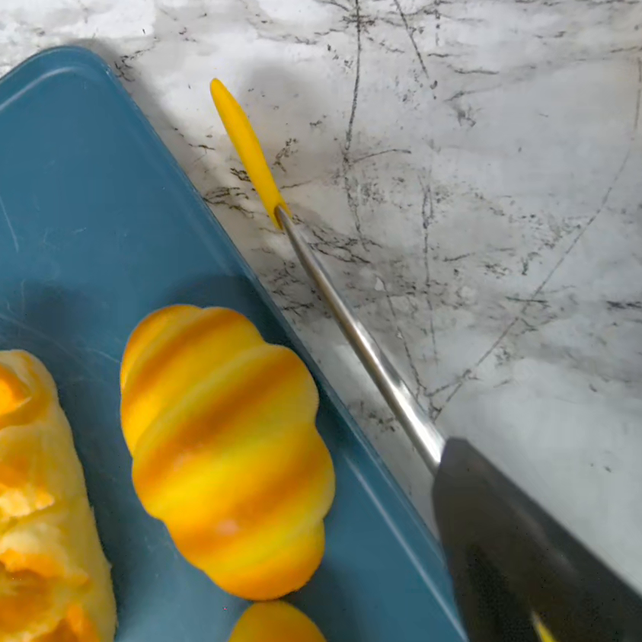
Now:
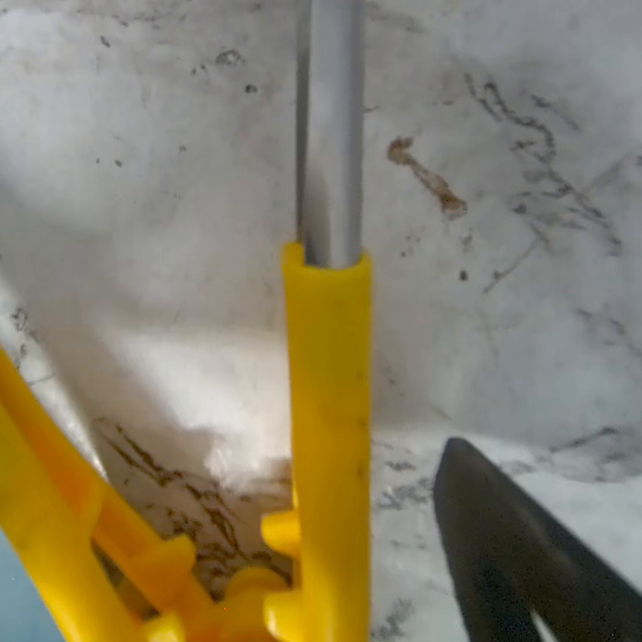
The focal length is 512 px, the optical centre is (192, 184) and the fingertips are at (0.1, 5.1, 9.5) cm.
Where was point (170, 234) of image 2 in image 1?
out of view
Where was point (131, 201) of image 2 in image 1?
[619, 499]
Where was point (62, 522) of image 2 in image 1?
out of view
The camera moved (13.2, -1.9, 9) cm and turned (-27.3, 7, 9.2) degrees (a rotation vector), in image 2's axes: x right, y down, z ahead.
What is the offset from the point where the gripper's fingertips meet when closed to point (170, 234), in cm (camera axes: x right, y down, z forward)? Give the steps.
Same point in image 1: out of view, so can't triangulate
Depth by eye ≈ 10.6 cm
Right of the camera = (x - centre x) · depth / focal length = (170 - 192) · 10.6 / 512 = -0.5 cm
Down from the camera = (y - centre y) · depth / focal length = (234 - 184) · 10.6 / 512 = 1.0 cm
From the fingertips = (right, down, depth) - fingertips = (-0.5, 1.0, 10.6) - (0.1, 5.1, 9.5) = (-0.6, -4.1, 1.1) cm
Between the fingers? no
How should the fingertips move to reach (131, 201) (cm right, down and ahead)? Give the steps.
Same point in image 1: (619, 499)
Lens distortion: small
Corrected for the turn = (619, 499) rotated by (27.3, -7, -9.2) degrees = (499, 160)
Shift in x = 499 - 131 = 368 px
Pixels from centre = 499 - 192 = 307 px
Depth = (focal length · move right - pixels from centre · move ahead) / shift = (512 · 13.2 - 307 · 9) / 368 = (6758.4 - 2763) / 368 = 3995.4 / 368 = 10.9 cm
Right of the camera = (x - centre x) · depth / focal length = (131 - 192) · 10.9 / 512 = -1.3 cm
Down from the camera = (y - centre y) · depth / focal length = (201 - 184) · 10.9 / 512 = 0.4 cm
From the fingertips = (right, down, depth) - fingertips = (-1.3, 0.4, 10.9) - (0.1, 5.1, 9.5) = (-1.4, -4.7, 1.4) cm
Between the fingers? no
